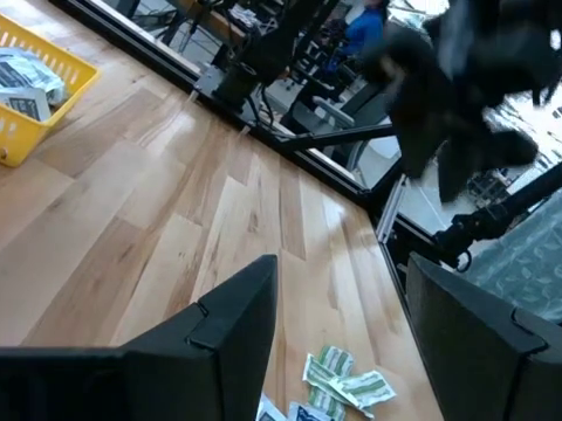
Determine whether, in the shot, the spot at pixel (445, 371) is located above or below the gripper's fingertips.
The spot at pixel (445, 371) appears below the gripper's fingertips in the shot.
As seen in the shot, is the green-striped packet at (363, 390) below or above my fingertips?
The green-striped packet at (363, 390) appears below the fingertips in the shot.
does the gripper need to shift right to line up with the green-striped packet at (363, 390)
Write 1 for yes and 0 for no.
1
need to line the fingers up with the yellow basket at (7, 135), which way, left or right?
The yellow basket at (7, 135)? left.
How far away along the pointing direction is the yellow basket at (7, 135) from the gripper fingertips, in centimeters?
Estimated 19.3 cm.
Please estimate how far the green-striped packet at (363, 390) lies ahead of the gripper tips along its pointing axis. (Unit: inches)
7.7 in in the pointing direction.
